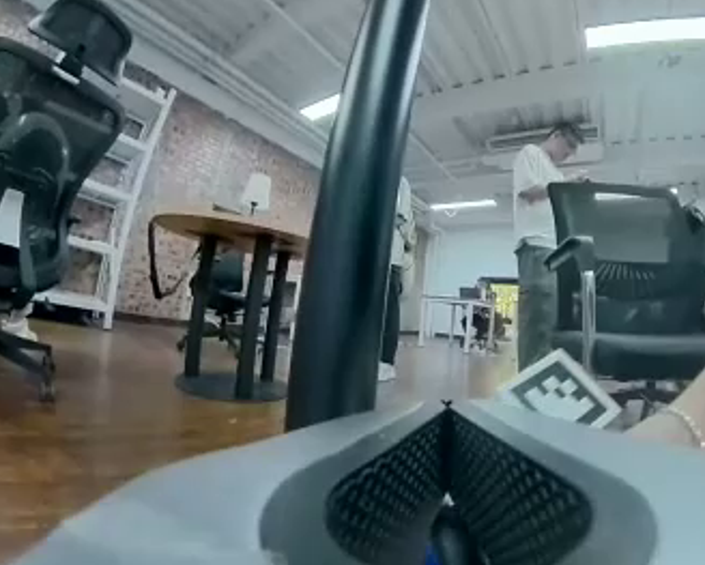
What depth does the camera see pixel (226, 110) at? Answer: I'd say 3359 mm.
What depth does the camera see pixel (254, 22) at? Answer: I'd say 2609 mm.
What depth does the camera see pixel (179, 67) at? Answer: I'd say 2878 mm.
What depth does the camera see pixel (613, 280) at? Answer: I'd say 836 mm.
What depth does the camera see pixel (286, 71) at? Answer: I'd say 3224 mm.
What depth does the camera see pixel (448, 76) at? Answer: I'd say 2855 mm.
